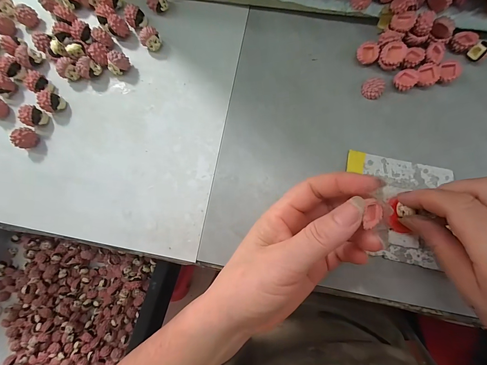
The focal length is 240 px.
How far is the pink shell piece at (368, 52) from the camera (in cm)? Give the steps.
Edge pixels: (356, 53), (379, 53)
True span ≈ 2.3 cm
Span in pixels = 379 - 356 = 23 px
Depth = focal length × true span / span in pixels = 240 × 2.3 / 23 = 24.0 cm
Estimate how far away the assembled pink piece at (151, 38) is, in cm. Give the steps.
Edge pixels: (142, 27), (158, 50)
True span ≈ 2.8 cm
Span in pixels = √((158 - 142)² + (50 - 27)²) = 28 px
Depth = focal length × true span / span in pixels = 240 × 2.8 / 28 = 24.0 cm
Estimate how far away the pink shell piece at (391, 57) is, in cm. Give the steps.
Edge pixels: (379, 54), (406, 54)
True span ≈ 2.6 cm
Span in pixels = 406 - 379 = 27 px
Depth = focal length × true span / span in pixels = 240 × 2.6 / 27 = 23.1 cm
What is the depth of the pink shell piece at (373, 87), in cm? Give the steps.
Edge pixels: (361, 88), (384, 88)
True span ≈ 2.3 cm
Span in pixels = 384 - 361 = 23 px
Depth = focal length × true span / span in pixels = 240 × 2.3 / 23 = 24.0 cm
